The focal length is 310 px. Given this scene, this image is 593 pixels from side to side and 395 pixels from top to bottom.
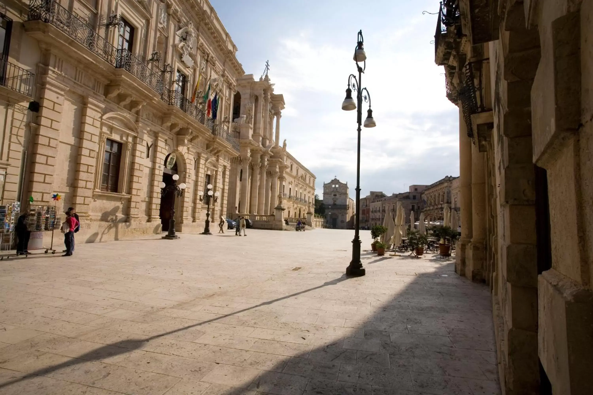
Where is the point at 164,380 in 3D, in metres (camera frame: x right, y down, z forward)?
(-1.15, 1.60, 2.72)

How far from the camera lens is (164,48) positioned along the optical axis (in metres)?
17.3

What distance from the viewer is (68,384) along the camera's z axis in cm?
261

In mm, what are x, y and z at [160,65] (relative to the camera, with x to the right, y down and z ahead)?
(-7426, -7231, 17062)

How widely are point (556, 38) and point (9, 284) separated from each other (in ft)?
25.5

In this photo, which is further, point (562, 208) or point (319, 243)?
point (319, 243)

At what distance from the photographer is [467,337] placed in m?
3.93

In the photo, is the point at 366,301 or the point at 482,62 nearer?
the point at 366,301

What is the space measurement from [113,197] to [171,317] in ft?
37.7

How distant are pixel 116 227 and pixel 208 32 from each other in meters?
15.0

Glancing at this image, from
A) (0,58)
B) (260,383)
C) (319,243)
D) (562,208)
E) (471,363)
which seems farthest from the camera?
(319,243)

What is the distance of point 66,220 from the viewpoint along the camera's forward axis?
30.0ft

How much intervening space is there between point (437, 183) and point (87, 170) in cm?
5841

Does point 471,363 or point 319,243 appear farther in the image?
point 319,243

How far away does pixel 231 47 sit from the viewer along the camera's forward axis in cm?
2548

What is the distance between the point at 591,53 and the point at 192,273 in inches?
299

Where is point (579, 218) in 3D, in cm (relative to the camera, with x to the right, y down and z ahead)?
(93, 7, 102)

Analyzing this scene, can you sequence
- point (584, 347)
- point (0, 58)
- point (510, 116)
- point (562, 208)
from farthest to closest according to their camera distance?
point (0, 58)
point (510, 116)
point (562, 208)
point (584, 347)

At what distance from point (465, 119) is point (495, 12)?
541 centimetres

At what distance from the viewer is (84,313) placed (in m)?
4.29

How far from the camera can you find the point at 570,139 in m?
1.06

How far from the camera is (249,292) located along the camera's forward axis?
5.82 m

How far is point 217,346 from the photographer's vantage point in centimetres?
343
